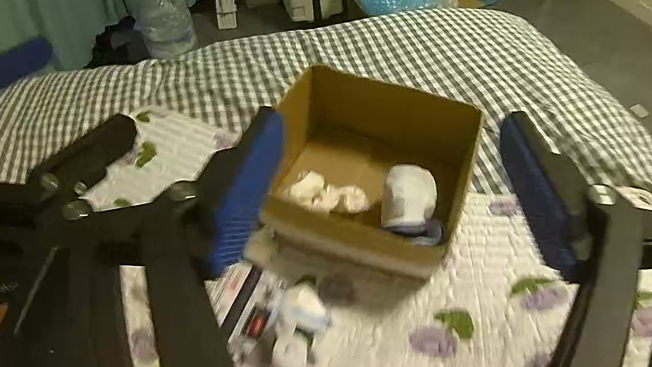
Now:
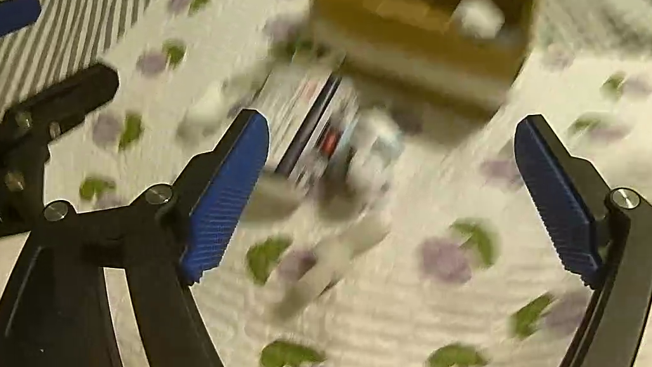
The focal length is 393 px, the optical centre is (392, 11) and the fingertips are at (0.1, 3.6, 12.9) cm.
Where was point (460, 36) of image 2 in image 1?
[386, 226]
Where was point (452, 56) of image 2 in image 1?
[373, 247]
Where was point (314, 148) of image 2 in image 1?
[241, 334]
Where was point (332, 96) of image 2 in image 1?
[257, 283]
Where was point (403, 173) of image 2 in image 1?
[335, 342]
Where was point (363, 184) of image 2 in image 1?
out of view
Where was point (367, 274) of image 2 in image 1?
out of view
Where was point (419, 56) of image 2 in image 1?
[347, 244]
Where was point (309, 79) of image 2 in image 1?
[233, 270]
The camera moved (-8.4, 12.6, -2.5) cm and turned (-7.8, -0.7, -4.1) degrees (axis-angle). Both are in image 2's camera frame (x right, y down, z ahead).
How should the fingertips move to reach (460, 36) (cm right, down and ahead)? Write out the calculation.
In image 1: (386, 226)
Lens distortion: too large to triangulate
Depth ≈ 34.8 cm
Right of the camera = (x − centre x) × depth / focal length = (460 − 392) × 34.8 / 393 = 6.0 cm
Down from the camera = (y − centre y) × depth / focal length = (36 − 11) × 34.8 / 393 = 2.2 cm
Offset = (right, down, depth) − fingertips = (6.0, 2.2, 34.8) − (0.1, 3.6, 12.9) = (5.9, -1.4, 21.9) cm
Would closing now pinch that exact spot? no
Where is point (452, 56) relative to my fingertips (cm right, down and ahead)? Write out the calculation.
In image 1: (373, 247)
Lens distortion: too large to triangulate
Depth ≈ 36.6 cm
Right of the camera ≈ 5.7 cm
Down from the camera ≈ 4.3 cm
Offset = (right, down, depth) − fingertips = (5.7, 4.3, 36.6) − (0.1, 3.6, 12.9) = (5.6, 0.7, 23.7) cm
Would closing now pinch that exact spot? no
